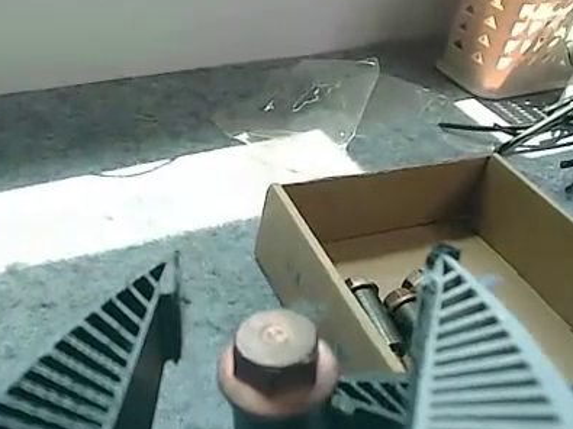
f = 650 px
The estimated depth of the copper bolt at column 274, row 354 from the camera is 110 mm.
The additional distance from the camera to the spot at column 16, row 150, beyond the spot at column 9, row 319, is 101 mm.
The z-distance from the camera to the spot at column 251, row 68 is 546 mm.
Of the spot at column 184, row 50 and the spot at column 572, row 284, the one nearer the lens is the spot at column 572, row 284.
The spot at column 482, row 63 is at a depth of 563 mm.
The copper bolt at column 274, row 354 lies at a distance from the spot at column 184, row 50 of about 438 mm.
